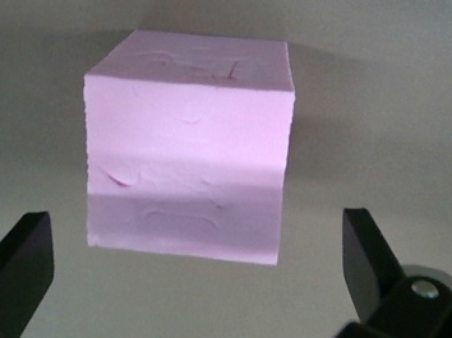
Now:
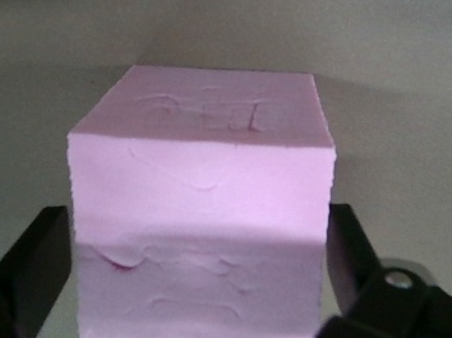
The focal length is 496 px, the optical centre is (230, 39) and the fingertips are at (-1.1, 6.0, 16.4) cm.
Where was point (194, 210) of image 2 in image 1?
[182, 139]
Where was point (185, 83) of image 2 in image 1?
[179, 44]
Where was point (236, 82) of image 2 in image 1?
[222, 45]
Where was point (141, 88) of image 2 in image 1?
[142, 46]
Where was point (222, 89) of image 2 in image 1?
[209, 50]
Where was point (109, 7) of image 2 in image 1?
out of view
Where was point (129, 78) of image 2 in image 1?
[132, 39]
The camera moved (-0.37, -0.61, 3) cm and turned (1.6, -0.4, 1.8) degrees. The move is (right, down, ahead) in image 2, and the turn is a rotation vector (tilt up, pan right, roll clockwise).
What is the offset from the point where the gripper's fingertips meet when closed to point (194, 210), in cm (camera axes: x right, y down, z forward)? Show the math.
Match in image 1: (182, 139)
Lens distortion: small
Without the rotation = (182, 139) rotated by (-1.6, 0.4, -1.8) degrees = (189, 155)
Parallax in y = 155 - 210 = -55 px
Pixels from centre = 155 - 39 = 116 px
Depth = (focal length * move down - pixels from centre * move ahead) / parallax = (496 * (-0.61) - 116 * 3) / (-55) = (-302.56 - 348) / (-55) = -650.56 / (-55) = 11.8 cm
Right of the camera = (x - centre x) * depth / focal length = (194 - 230) * 11.8 / 496 = -0.9 cm
Down from the camera = (y - centre y) * depth / focal length = (210 - 39) * 11.8 / 496 = 4.1 cm
From the fingertips = (right, down, depth) - fingertips = (-0.9, 4.1, 11.8) - (-1.1, 6.0, 16.4) = (0.2, -1.9, -4.6) cm
Between the fingers? no
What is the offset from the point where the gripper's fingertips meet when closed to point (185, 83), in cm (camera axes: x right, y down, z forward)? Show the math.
Match in image 1: (179, 44)
Lens distortion: small
Without the rotation = (179, 44) rotated by (-1.6, 0.4, -1.8) degrees = (183, 59)
Parallax in y = 59 - 83 = -24 px
Pixels from centre = 59 - 39 = 20 px
Depth = (focal length * move down - pixels from centre * move ahead) / parallax = (496 * (-0.61) - 20 * 3) / (-24) = (-302.56 - 60) / (-24) = -362.56 / (-24) = 15.1 cm
Right of the camera = (x - centre x) * depth / focal length = (185 - 230) * 15.1 / 496 = -1.4 cm
Down from the camera = (y - centre y) * depth / focal length = (83 - 39) * 15.1 / 496 = 1.3 cm
From the fingertips = (right, down, depth) - fingertips = (-1.4, 1.3, 15.1) - (-1.1, 6.0, 16.4) = (-0.3, -4.7, -1.3) cm
Between the fingers? no
